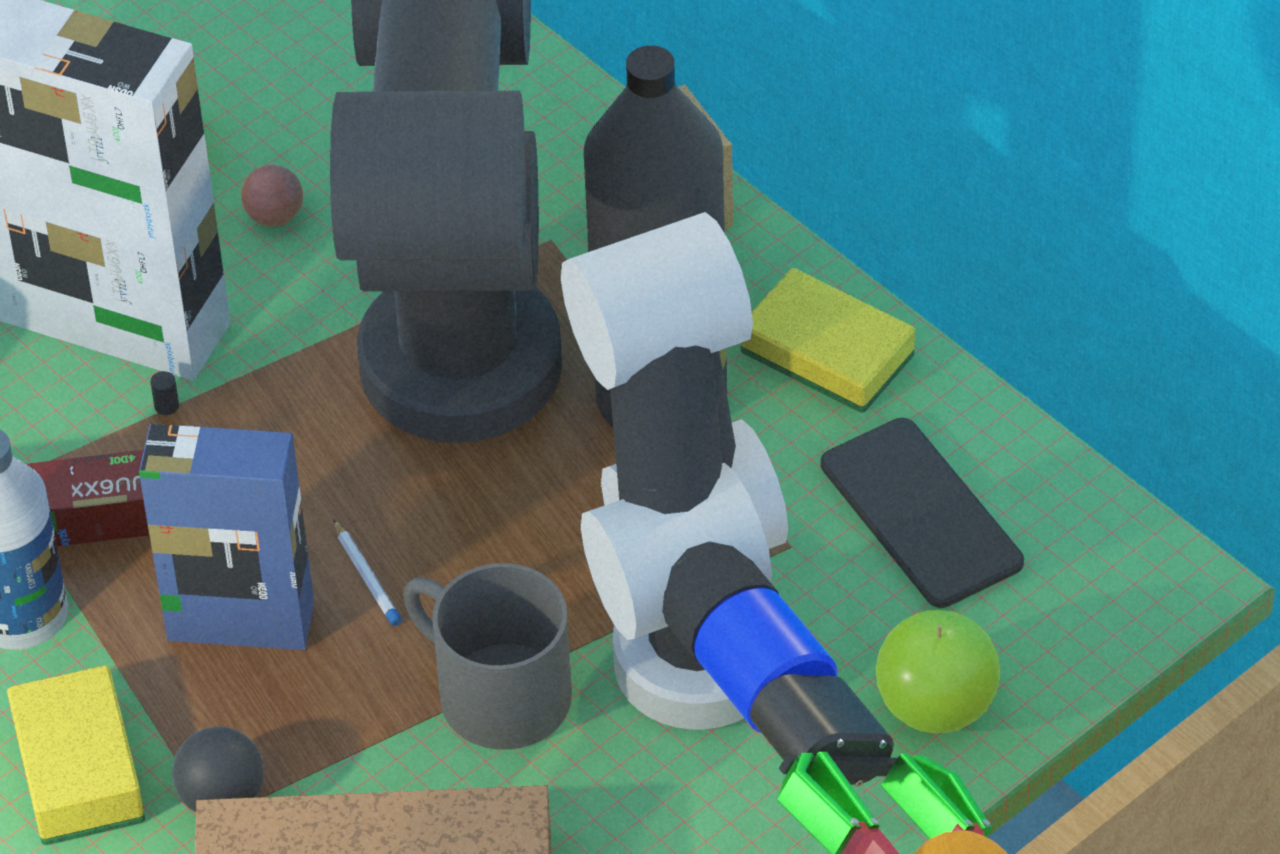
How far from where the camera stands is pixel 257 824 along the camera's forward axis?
9.177 feet

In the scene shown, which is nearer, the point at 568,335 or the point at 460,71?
the point at 460,71

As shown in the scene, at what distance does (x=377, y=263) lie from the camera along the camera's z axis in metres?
2.94

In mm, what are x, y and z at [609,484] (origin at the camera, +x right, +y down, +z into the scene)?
(-19, 35, 2800)

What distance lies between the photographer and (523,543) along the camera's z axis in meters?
2.99

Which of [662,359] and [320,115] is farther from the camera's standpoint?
[320,115]

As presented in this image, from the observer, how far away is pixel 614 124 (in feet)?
9.40

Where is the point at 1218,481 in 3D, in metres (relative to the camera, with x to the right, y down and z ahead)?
(0.418, 0.039, 3.330)

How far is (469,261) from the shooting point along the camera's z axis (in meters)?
2.94

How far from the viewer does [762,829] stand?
2.84 m

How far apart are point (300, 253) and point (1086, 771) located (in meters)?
0.91

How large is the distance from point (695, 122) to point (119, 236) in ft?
1.32

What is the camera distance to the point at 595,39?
3.70m

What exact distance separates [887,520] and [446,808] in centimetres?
37.7

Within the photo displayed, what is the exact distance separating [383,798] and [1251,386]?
2.505 feet

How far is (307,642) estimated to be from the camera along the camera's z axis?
2.95m

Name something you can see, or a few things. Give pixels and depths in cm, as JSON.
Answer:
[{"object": "phone", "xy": [922, 512], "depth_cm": 299.3}, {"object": "sponge", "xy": [76, 755], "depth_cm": 284.7}]

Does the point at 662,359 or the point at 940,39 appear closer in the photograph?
the point at 662,359
